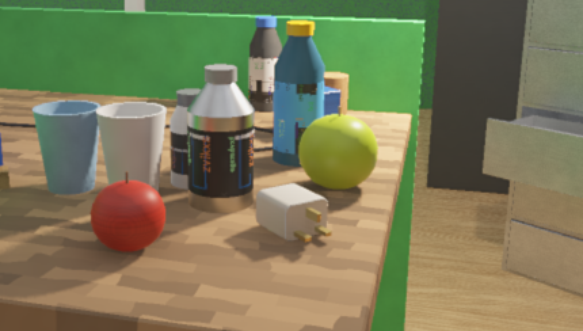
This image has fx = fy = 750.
1. How far into the scene is the cup at 68,144, counting from the camera?
0.72 metres
2. Tell me the distance from the viewpoint to the surface at 233,208.
0.71 metres
3. distance from camera to the bottle at 296,92?
0.82 metres
4. Depth order question: does the surface at 547,166 come after the surface at 140,107 going away from the camera?
Yep
5. What distance is there between the cup at 68,144 and the bottle at 296,92?
0.25 metres
6. Which is farther out, the surface at 467,10 or the surface at 48,124?
The surface at 467,10
7. From where this photo was taken, how far away is the surface at 476,101?
2.76 metres
